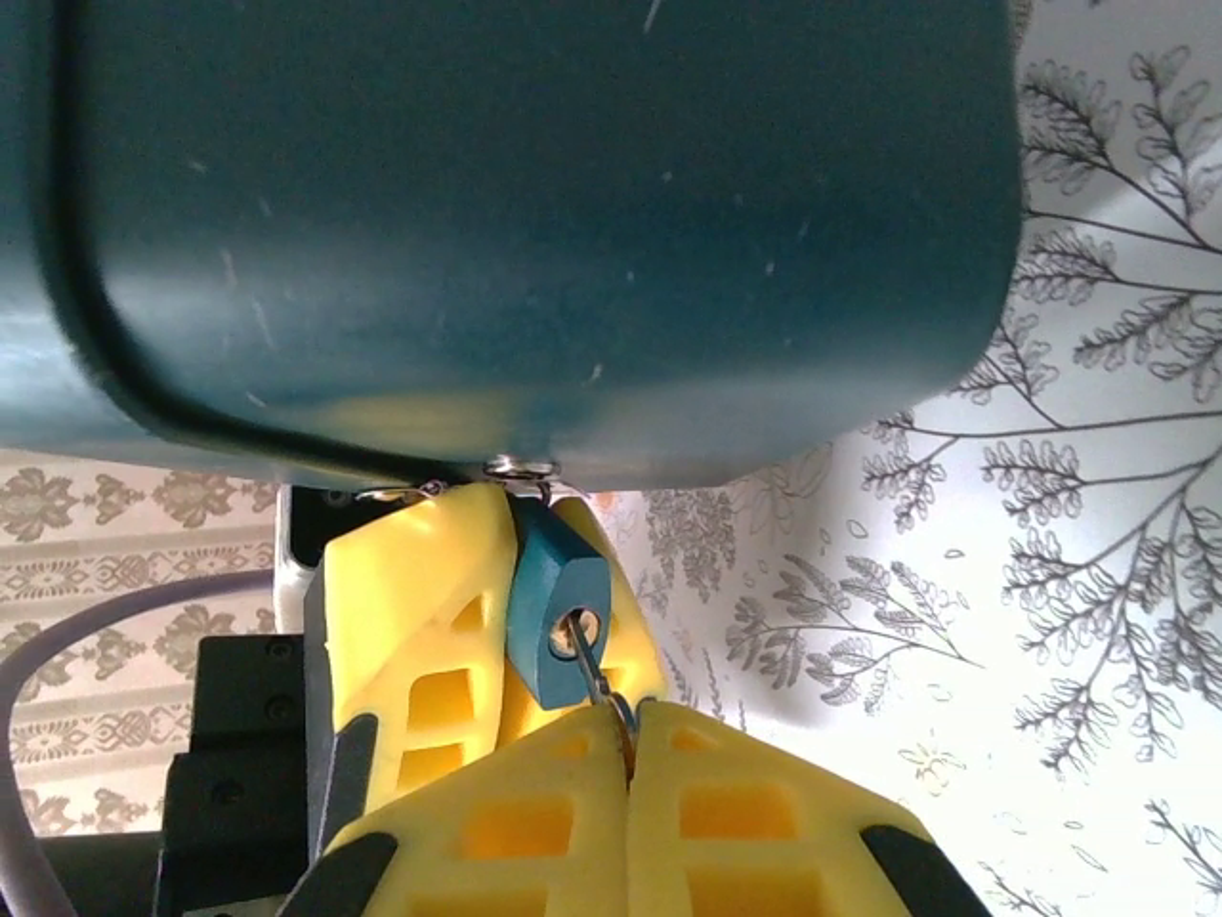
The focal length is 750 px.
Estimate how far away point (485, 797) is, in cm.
7.0
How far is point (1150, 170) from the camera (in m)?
0.093
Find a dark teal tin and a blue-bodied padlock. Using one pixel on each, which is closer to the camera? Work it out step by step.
Dark teal tin: pixel (535, 211), depth ≈ 4.8 cm
Blue-bodied padlock: pixel (550, 597), depth ≈ 10.2 cm
Depths: 4.8 < 10.2
Closer to the camera: dark teal tin
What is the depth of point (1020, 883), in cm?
12.2
